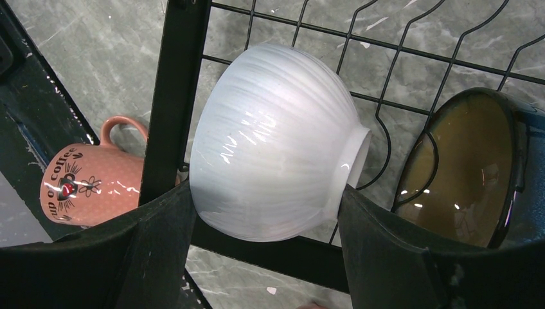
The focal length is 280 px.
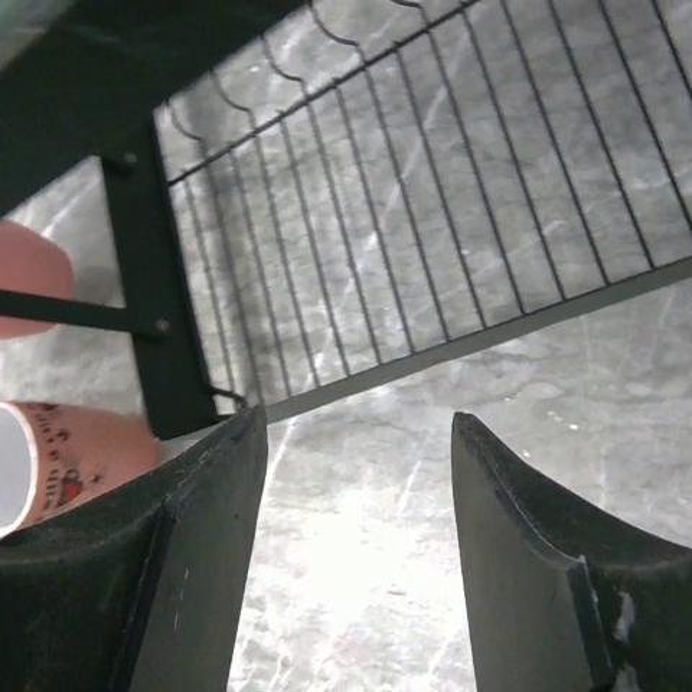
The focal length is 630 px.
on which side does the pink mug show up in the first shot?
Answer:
left
